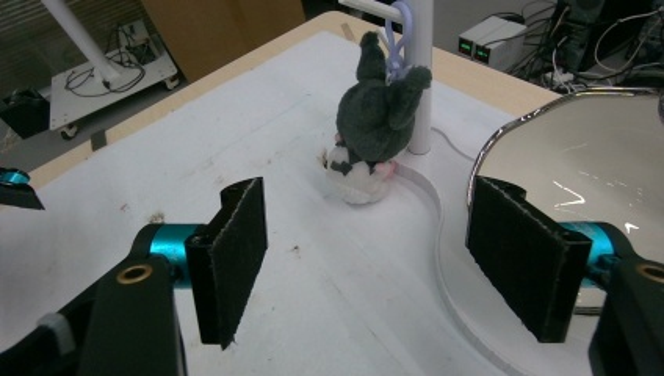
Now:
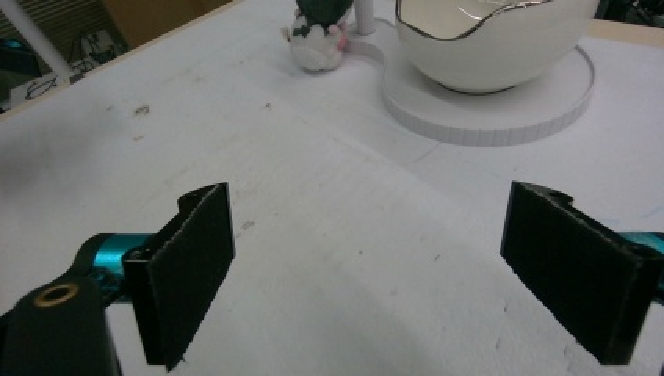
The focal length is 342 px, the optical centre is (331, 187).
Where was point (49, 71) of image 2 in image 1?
[87, 60]
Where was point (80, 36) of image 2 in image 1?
[117, 29]
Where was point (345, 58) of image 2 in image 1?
[391, 185]
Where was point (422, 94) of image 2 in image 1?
[488, 292]
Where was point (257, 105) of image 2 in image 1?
[284, 246]
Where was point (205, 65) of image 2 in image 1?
[230, 156]
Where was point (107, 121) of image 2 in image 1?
[119, 229]
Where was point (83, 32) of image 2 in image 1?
[121, 23]
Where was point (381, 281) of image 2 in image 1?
out of view
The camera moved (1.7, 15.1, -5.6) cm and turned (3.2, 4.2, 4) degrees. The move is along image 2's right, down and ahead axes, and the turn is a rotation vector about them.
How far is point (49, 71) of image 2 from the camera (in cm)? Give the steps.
Same point in image 1: (87, 60)
Lens distortion: small
Without the rotation = (87, 60) rotated by (-3.2, -4.2, -4) degrees = (44, 93)
Disparity in y = 93 - 71 = 22 px
Pixels from centre = 93 - 187 = -94 px
Depth = (focal length · move down - pixels from centre · move ahead) / disparity = (342 · 15.1 - (-94) · (-5.6)) / 22 = (5164.2 - 526.4) / 22 = 4637.8 / 22 = 210.8 cm
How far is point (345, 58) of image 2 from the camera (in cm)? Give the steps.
Same point in image 1: (391, 185)
Lens distortion: small
Without the rotation = (391, 185) rotated by (-3.2, -4.2, -4) degrees = (366, 201)
Disparity in y = 201 - 58 = 143 px
Pixels from centre = 201 - 187 = 14 px
Depth = (focal length · move down - pixels from centre · move ahead) / disparity = (342 · 15.1 - 14 · (-5.6)) / 143 = (5164.2 - (-78.4)) / 143 = 5242.6 / 143 = 36.7 cm
